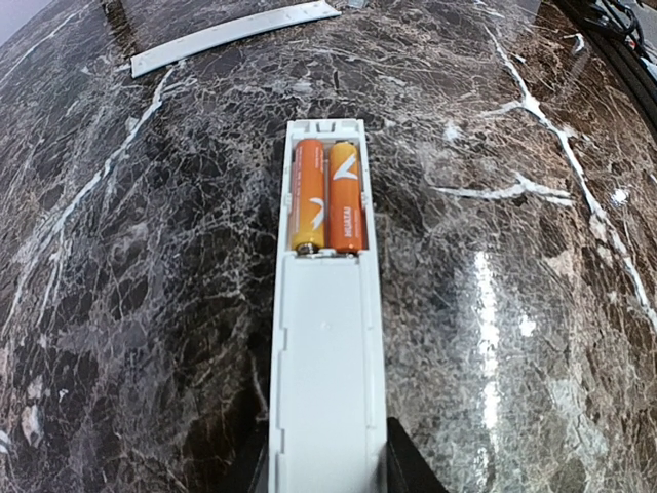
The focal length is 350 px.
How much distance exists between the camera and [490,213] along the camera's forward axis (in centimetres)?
13.3

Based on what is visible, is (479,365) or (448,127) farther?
(448,127)

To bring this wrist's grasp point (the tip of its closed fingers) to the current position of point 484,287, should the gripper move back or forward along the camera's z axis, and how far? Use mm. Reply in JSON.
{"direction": "forward", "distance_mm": 26}

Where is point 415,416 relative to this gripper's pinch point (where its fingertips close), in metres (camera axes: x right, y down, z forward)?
(0.027, -0.002, 0.006)

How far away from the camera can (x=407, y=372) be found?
0.10 meters

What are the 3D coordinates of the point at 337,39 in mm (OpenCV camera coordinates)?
(11, -133, 198)

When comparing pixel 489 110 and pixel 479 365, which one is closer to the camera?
pixel 479 365

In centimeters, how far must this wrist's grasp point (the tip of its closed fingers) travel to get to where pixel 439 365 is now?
4.2

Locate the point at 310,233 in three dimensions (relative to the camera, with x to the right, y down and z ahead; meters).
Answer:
(-0.003, -0.004, 0.104)

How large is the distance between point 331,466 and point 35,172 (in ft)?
0.69

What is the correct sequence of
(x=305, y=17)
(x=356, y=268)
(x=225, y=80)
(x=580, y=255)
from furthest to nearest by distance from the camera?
1. (x=305, y=17)
2. (x=225, y=80)
3. (x=580, y=255)
4. (x=356, y=268)

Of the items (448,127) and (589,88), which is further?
(589,88)

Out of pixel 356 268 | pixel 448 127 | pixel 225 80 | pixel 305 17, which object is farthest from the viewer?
pixel 305 17

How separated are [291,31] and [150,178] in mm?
140

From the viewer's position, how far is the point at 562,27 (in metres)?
0.23

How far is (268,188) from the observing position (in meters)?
0.14

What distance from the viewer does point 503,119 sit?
161mm

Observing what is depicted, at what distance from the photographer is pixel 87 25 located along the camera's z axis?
25.6 centimetres

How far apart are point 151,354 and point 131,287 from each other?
0.094ft

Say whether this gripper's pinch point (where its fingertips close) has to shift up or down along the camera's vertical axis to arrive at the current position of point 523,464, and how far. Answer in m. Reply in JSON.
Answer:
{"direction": "down", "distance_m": 0.017}

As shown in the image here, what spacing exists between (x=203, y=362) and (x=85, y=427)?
5.4 cm

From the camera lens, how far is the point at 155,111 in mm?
170

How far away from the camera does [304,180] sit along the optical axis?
11.4 cm

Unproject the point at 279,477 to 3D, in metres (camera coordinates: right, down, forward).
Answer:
(-0.010, 0.054, 0.071)

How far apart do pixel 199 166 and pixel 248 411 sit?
0.342 feet

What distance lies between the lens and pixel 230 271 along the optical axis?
12.4 centimetres

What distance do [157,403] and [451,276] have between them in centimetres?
11.1
